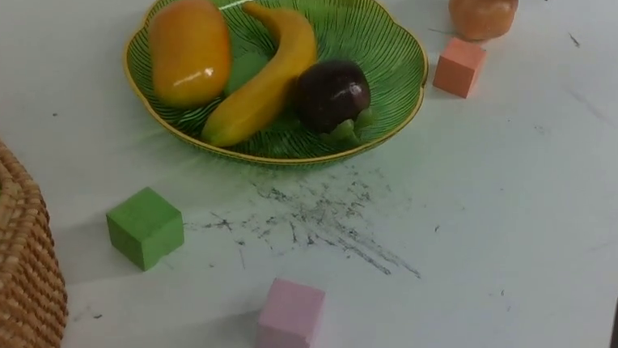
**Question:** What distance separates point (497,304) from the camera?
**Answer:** around 49.5 cm

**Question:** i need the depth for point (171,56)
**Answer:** around 57.3 cm

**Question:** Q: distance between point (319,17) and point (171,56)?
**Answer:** around 15.3 cm

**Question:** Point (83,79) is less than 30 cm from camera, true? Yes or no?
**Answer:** no

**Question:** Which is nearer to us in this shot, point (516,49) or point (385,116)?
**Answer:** point (385,116)

